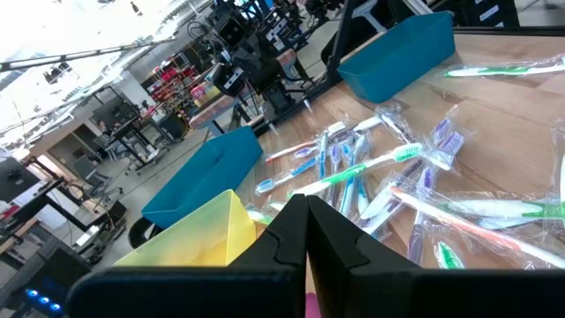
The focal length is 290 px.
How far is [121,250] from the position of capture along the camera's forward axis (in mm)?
3390

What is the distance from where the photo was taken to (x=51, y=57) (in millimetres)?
4095

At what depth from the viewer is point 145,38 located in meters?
4.53

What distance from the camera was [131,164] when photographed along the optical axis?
521.2cm

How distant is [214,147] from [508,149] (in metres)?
0.65

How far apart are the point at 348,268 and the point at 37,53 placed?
548.0 cm

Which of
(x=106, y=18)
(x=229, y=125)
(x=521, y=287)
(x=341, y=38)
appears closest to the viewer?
(x=521, y=287)

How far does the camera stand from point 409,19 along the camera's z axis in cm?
58.5

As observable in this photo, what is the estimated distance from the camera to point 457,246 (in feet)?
0.77

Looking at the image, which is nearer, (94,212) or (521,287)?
(521,287)

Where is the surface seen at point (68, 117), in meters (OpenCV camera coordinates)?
(-3.450, -0.696, 4.515)

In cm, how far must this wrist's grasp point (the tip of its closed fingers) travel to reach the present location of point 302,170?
39.4

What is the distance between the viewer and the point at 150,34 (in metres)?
4.53

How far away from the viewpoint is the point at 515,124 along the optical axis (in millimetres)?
305

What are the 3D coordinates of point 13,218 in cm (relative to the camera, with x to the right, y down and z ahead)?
(-305.2, 64.4, 318.7)

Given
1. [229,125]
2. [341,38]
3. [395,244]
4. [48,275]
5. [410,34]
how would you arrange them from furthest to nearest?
[48,275] → [229,125] → [341,38] → [410,34] → [395,244]

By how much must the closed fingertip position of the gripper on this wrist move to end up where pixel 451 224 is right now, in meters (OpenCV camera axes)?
(0.135, 0.036, 0.136)

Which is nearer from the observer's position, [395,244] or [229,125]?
[395,244]

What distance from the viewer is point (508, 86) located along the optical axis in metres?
0.36

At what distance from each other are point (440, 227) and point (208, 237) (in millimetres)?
351

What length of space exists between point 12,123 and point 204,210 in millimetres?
5159

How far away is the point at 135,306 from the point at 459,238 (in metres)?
0.26

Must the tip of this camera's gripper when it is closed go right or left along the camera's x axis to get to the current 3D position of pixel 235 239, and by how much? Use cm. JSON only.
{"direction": "left", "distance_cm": 7.1}

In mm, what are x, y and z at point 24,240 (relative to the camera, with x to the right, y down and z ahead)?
(-2850, 868, 3097)

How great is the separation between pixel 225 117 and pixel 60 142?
152.52 inches

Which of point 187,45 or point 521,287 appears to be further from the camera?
point 187,45

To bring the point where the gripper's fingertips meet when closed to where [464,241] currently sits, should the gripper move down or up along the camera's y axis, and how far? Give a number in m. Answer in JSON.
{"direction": "down", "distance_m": 0.046}
